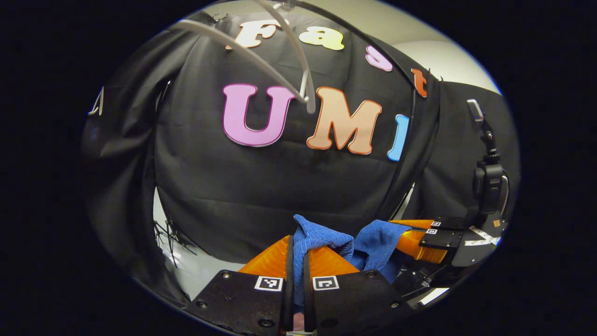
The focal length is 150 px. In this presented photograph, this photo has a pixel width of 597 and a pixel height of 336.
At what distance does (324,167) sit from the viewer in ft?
2.051

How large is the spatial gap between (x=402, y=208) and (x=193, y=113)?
1.225 meters

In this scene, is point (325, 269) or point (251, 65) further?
point (251, 65)

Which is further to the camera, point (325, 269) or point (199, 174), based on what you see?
point (199, 174)

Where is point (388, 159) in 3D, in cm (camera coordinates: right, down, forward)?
(46.5, -6.2, 67.3)

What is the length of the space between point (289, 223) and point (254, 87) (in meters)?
0.703

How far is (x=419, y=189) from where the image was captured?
698 mm

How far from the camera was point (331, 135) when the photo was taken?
1.865ft

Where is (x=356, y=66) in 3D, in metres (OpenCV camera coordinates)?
(0.262, -0.537, 0.483)

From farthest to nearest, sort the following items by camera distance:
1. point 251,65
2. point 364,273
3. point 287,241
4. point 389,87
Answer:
point 389,87
point 251,65
point 287,241
point 364,273

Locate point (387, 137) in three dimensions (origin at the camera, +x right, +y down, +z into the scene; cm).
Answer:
(43.5, -18.2, 62.8)

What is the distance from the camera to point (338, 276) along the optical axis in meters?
0.063

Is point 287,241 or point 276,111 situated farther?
point 276,111

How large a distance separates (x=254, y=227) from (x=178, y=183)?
0.450 m

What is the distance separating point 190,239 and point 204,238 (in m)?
0.108

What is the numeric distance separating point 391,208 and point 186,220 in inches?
44.18

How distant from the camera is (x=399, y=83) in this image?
0.543 metres

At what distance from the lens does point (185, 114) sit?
0.466 metres

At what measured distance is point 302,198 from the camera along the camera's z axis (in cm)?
65.7

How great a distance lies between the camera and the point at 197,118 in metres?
0.484

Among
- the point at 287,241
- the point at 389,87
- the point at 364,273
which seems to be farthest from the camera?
the point at 389,87

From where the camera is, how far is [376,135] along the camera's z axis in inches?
24.06

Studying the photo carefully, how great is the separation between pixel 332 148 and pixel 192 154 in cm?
60.3
